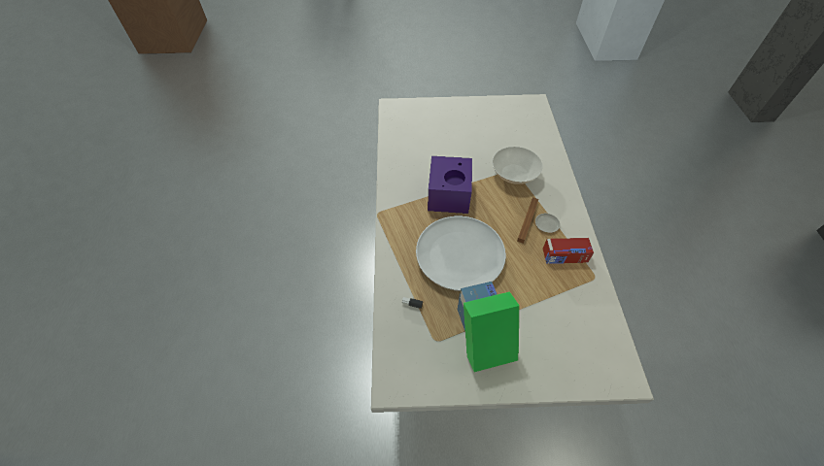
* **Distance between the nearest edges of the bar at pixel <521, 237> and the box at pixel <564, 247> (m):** 0.043
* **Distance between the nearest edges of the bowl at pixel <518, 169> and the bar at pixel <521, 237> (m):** 0.038
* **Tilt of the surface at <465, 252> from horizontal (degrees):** 0
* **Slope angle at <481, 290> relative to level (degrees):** 0
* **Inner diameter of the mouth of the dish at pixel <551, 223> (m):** 0.055
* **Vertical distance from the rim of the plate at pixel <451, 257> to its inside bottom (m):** 0.021
